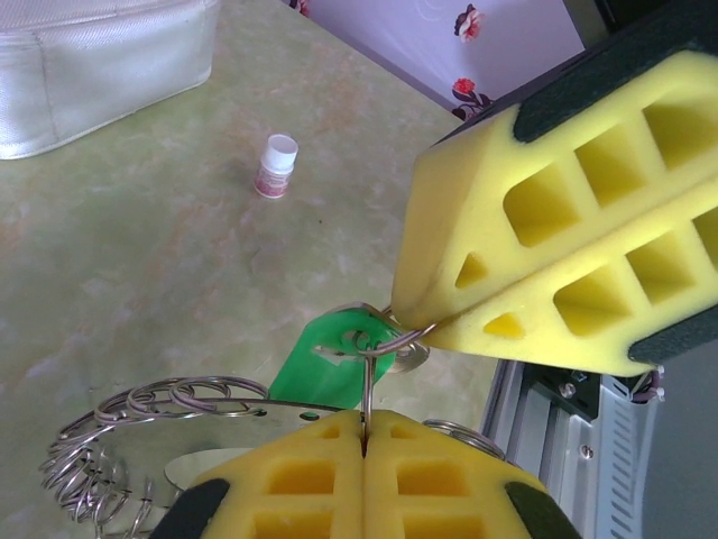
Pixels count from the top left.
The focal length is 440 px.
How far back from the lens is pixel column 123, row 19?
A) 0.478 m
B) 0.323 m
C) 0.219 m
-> B)
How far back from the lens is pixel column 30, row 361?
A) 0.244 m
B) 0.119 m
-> A)
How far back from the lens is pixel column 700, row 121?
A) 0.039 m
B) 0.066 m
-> B)
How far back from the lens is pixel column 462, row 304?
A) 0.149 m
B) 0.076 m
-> B)
